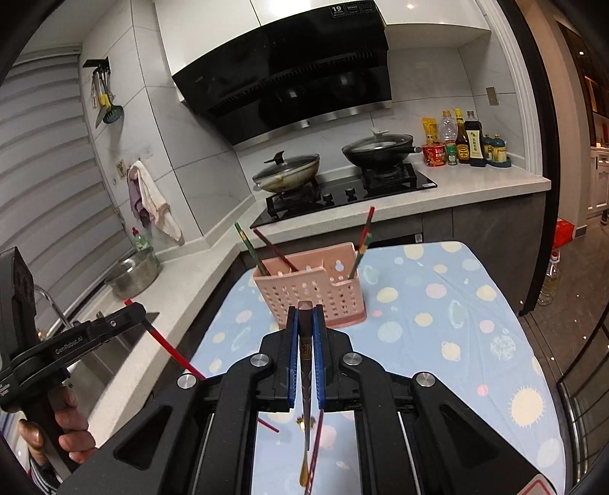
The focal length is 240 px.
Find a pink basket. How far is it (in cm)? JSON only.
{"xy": [322, 282], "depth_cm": 39.5}
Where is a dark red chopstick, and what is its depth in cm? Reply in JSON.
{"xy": [271, 246], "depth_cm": 43.7}
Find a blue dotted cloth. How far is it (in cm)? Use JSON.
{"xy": [438, 315], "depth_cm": 38.2}
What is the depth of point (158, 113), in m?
0.666
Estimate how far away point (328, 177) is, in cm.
124.9
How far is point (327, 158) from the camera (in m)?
1.215
